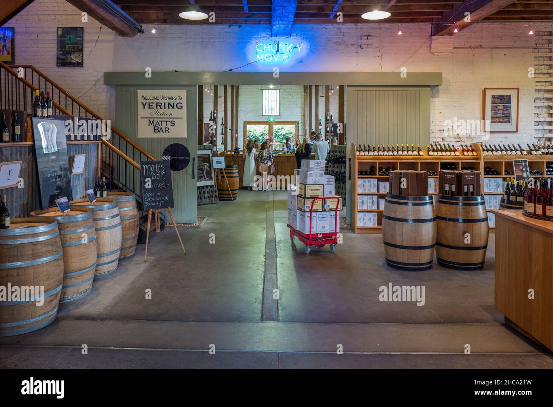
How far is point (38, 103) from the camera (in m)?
5.045
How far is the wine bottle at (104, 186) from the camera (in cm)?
541.8
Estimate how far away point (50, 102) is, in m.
5.480
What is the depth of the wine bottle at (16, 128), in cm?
429.3
